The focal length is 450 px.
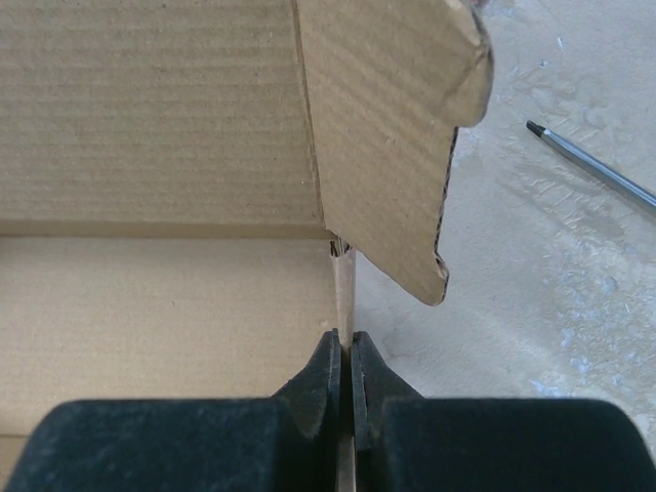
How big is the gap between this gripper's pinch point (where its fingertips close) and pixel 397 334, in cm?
8.8

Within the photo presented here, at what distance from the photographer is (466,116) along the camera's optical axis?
0.213 ft

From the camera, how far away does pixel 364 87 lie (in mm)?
83

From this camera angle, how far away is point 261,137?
0.123 metres

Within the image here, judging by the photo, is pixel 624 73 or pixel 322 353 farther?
pixel 624 73

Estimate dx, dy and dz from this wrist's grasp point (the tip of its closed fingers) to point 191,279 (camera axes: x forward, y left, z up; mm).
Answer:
(40, 63, 14)

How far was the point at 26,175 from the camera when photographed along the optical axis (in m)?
0.148

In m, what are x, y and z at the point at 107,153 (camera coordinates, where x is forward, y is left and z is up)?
(0.137, 0.066, 0.028)

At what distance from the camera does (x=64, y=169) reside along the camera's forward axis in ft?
0.472

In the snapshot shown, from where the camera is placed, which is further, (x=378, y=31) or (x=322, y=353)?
(x=322, y=353)

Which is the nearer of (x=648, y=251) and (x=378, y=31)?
(x=378, y=31)

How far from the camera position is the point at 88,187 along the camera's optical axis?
5.78 inches

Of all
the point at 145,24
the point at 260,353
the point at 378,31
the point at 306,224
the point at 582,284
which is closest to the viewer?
the point at 378,31

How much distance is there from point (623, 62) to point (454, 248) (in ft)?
0.401

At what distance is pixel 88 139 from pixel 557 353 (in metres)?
0.212

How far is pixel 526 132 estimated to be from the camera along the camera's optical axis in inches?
8.60

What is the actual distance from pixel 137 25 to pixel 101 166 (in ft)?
0.158

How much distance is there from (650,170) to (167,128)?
21.2 centimetres

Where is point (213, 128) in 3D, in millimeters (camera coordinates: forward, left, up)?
(124, 31, 32)

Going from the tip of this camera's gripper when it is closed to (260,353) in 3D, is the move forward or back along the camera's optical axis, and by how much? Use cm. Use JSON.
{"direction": "forward", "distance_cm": 3.8}

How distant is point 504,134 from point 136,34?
0.175 metres

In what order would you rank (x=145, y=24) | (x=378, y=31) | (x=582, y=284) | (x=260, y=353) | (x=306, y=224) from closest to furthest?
(x=378, y=31) < (x=145, y=24) < (x=306, y=224) < (x=260, y=353) < (x=582, y=284)

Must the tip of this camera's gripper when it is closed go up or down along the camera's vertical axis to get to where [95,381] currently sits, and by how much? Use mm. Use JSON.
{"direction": "down", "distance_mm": 29}

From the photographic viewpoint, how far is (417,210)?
0.086 m

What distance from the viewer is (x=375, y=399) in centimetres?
8.5

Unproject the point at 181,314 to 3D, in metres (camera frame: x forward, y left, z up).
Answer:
(0.188, 0.060, -0.028)
